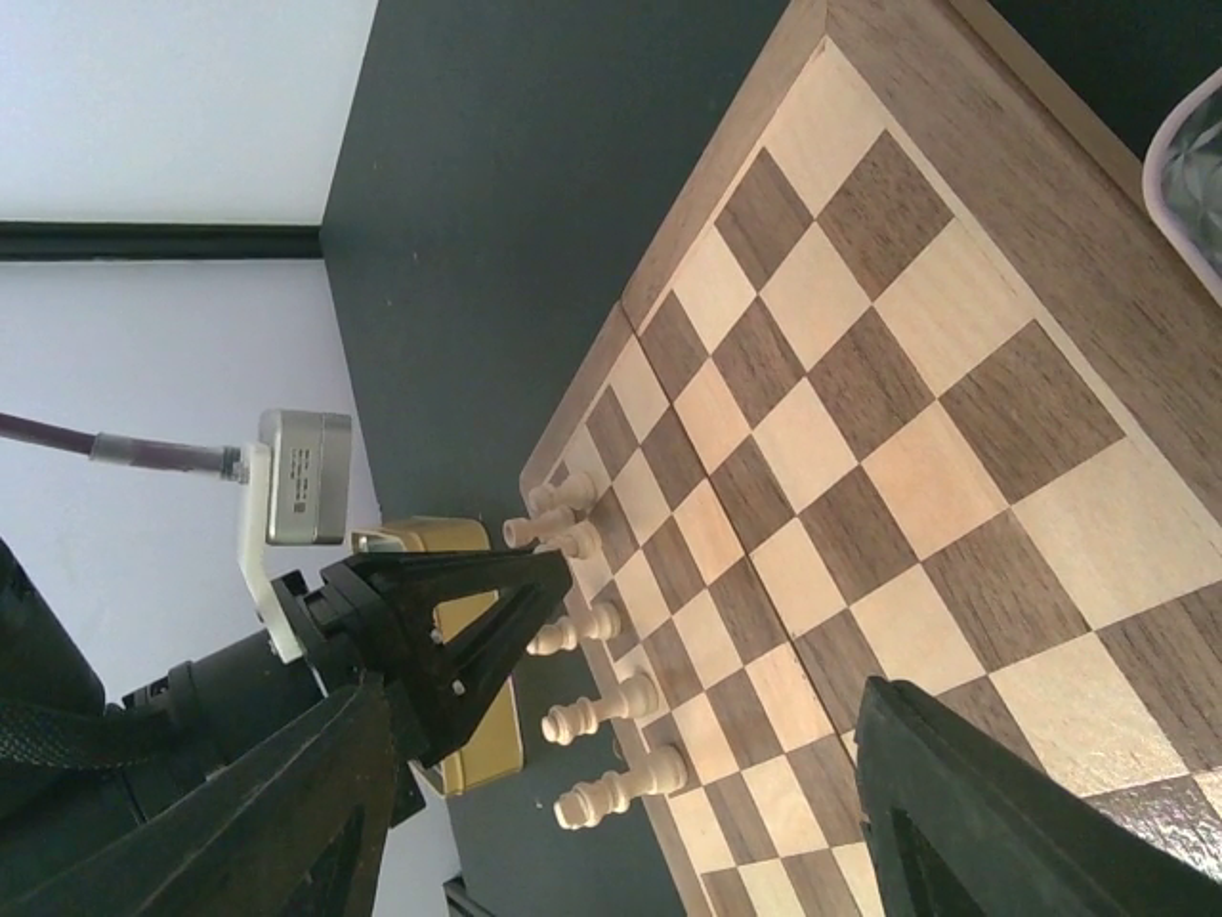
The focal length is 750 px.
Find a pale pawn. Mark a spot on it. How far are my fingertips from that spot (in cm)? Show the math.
Where the fingertips would meet: pixel (624, 721), depth ≈ 9.6 cm
Pale pawn: pixel (634, 698), depth ≈ 30.8 cm
Forward = object depth - fingertip depth = 30.8 - 9.6 = 21.2 cm
Right of the fingertips ≈ 1.0 cm
Down from the fingertips ≈ 6.5 cm
Distance = √(forward² + right² + down²) = √(21.2² + 1.0² + 6.5²) = 22.2 cm
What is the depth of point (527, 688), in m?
0.496
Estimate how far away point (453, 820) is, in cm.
71.2
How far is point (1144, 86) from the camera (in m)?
0.156
